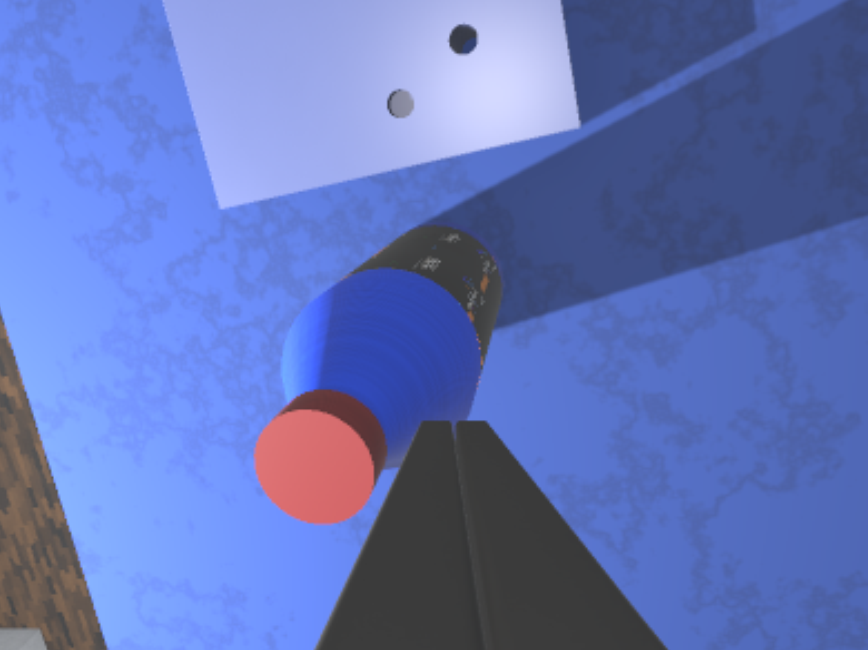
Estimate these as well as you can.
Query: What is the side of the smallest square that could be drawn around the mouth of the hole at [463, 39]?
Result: roughly 12 millimetres
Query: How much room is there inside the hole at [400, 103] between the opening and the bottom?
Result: roughly 6 millimetres
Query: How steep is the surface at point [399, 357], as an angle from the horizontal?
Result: roughly 65 degrees
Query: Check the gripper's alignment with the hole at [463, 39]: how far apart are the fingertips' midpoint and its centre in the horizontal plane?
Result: roughly 93 millimetres
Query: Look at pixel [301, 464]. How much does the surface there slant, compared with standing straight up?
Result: roughly 90 degrees
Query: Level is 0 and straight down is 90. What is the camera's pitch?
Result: roughly 71 degrees
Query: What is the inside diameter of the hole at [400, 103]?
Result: roughly 12 millimetres
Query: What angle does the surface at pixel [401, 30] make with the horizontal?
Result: roughly 0 degrees
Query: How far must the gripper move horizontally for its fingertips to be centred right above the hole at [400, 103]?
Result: roughly 81 millimetres
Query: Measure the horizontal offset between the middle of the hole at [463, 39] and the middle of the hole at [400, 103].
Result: roughly 36 millimetres
